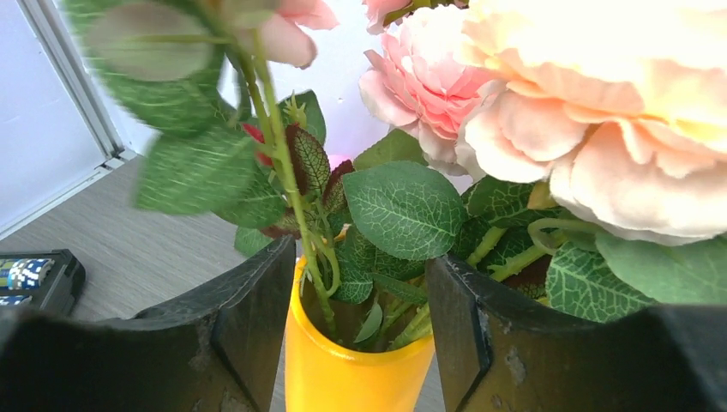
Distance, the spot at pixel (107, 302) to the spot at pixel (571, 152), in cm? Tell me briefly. Looks like 57.0 cm.
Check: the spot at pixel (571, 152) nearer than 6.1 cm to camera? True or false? false
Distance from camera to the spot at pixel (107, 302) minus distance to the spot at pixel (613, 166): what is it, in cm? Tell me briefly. Roughly 41.0 cm farther from the camera.
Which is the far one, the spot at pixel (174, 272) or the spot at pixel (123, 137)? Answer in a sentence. The spot at pixel (123, 137) is deeper.
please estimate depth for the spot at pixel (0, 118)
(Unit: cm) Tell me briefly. Approximately 55.6 cm.
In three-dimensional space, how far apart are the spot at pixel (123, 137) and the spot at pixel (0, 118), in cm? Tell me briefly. approx 17.0 cm
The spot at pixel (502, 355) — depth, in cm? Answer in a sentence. I'd say 6.7 cm.
